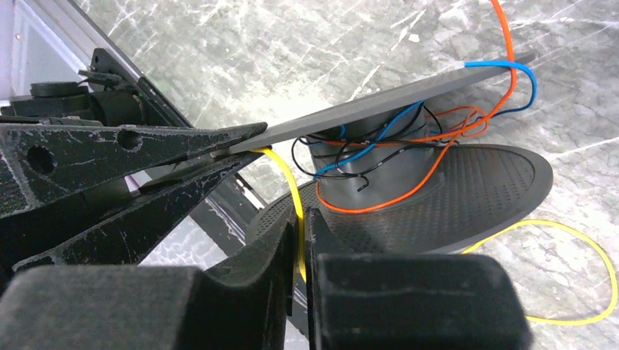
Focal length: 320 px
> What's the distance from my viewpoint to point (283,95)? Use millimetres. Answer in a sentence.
The estimated depth of point (283,95) from the camera is 350 mm.
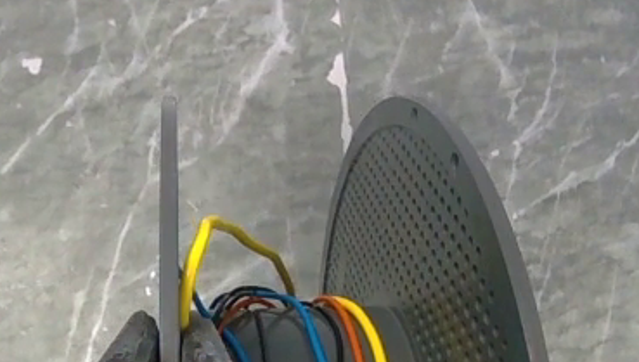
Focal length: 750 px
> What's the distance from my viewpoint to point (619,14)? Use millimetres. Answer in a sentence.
The estimated depth of point (619,14) from the camera is 468 mm.
